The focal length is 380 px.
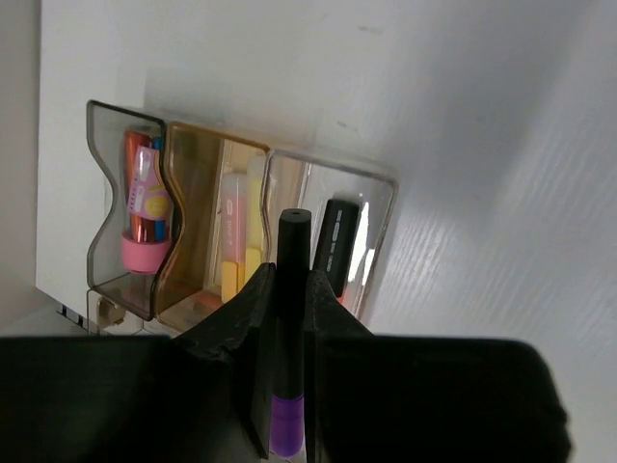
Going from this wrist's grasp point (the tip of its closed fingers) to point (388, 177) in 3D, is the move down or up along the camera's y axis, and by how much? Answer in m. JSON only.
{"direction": "up", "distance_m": 0.058}

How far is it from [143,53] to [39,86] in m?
0.146

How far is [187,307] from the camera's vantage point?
0.330m

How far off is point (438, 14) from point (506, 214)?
135 mm

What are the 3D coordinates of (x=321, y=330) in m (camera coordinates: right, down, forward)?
(0.003, 0.022, 0.086)

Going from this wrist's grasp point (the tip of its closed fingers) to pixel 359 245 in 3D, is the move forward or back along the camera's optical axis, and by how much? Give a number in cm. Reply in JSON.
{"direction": "forward", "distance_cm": 14.4}

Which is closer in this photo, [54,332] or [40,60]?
[40,60]

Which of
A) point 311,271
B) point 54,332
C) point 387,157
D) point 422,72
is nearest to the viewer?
point 311,271

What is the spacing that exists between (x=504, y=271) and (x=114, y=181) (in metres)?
0.312

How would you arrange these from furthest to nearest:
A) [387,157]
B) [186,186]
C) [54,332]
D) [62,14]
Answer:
1. [54,332]
2. [62,14]
3. [186,186]
4. [387,157]

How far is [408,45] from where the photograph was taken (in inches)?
9.68

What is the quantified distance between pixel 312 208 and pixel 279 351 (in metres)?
0.168

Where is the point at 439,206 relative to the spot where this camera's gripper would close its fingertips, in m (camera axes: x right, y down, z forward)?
(0.097, -0.036, 0.115)

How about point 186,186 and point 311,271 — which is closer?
point 311,271

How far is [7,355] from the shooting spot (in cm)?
3.3

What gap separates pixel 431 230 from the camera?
10.64 inches

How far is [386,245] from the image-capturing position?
0.938 ft

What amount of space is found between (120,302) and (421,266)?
24.8cm

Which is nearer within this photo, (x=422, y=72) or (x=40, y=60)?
(x=422, y=72)

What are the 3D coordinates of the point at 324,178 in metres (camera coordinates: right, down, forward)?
(0.012, -0.043, 0.290)

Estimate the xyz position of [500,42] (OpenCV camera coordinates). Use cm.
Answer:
(11.6, -11.6, 22.7)

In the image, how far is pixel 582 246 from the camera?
9.33 inches

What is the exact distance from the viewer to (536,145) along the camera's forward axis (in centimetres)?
23.3

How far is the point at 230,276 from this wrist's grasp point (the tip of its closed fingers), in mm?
184

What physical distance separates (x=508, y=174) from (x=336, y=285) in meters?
0.141

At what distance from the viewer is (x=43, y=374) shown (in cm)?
3.2

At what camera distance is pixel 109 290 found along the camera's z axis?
1.081ft
